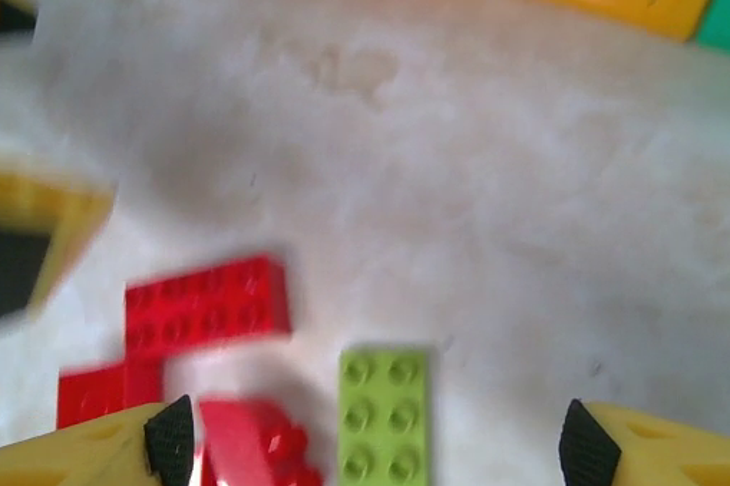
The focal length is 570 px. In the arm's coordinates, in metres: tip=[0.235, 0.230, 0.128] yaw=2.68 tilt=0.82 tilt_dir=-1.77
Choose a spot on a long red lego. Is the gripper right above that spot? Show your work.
Long red lego: at (233, 301)
Where the gripper would land: (463, 422)
Error right in the image ≈ -0.084 m
Error up in the image ≈ 0.044 m
Image right, in the arm's axes = (cos(yaw), sin(yaw)) = (cos(2.68), sin(2.68)) = (-0.895, 0.445)
Image up, in the arm's axes = (-sin(yaw), cos(yaw)) = (-0.445, -0.895)
Move = error right × image right + error up × image up = -0.084 × (-0.895, 0.445) + 0.044 × (-0.445, -0.895) = (0.056, -0.077) m
Goal = tip + move = (0.235, 0.230) + (0.056, -0.077) = (0.291, 0.153) m
Distance to move = √(0.056² + (-0.077)²) = 0.095 m
Lined up (within 0.02 m)? 0.095 ≥ 0.02, so no
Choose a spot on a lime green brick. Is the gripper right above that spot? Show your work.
Lime green brick: at (382, 455)
Where the gripper would land: (463, 422)
Error right in the image ≈ -0.028 m
Error up in the image ≈ -0.011 m
Image right, in the arm's axes = (cos(yaw), sin(yaw)) = (cos(2.68), sin(2.68)) = (-0.895, 0.445)
Image up, in the arm's axes = (-sin(yaw), cos(yaw)) = (-0.445, -0.895)
Move = error right × image right + error up × image up = -0.028 × (-0.895, 0.445) + (-0.011) × (-0.445, -0.895) = (0.030, -0.003) m
Goal = tip + move = (0.235, 0.230) + (0.030, -0.003) = (0.265, 0.227) m
Distance to move = √(0.030² + (-0.003)²) = 0.030 m
Lined up (within 0.02 m)? 0.030 ≥ 0.02, so no
